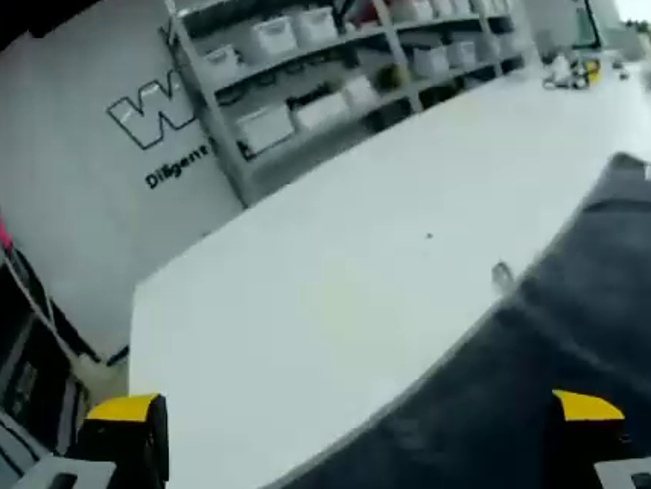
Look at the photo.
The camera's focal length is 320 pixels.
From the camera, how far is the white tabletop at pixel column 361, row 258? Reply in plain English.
I'd say 0.445 m.
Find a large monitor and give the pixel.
There isn't a large monitor in this view.
